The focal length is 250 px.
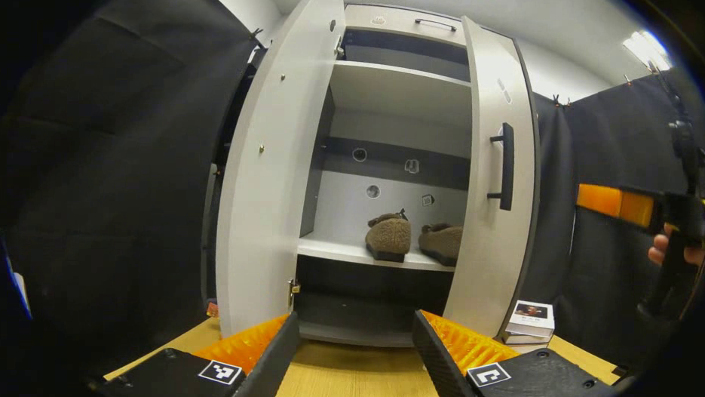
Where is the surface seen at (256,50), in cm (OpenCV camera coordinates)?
(-54.7, -94.4, 102.9)

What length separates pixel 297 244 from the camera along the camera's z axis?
1.391 feet

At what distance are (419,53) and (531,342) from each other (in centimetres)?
96.3

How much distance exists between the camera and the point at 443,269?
39.4 centimetres

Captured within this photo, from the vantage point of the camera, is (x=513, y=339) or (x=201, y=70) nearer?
(x=513, y=339)

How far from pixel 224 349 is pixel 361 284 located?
62.1 cm

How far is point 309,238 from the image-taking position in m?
0.546

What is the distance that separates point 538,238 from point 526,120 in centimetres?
79.9

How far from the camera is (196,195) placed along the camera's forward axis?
815 millimetres

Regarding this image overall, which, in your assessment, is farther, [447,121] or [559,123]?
[559,123]

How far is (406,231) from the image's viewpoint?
1.287 ft

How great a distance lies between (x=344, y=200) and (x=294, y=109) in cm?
42.8

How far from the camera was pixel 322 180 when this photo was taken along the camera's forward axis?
69.3 centimetres

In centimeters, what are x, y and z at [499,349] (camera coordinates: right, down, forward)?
(6.9, 8.1, 7.7)

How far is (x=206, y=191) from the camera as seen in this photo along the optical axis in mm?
869

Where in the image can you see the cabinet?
[399, 109]

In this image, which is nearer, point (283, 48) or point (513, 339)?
point (283, 48)

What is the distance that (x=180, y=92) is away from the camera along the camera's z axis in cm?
64.0
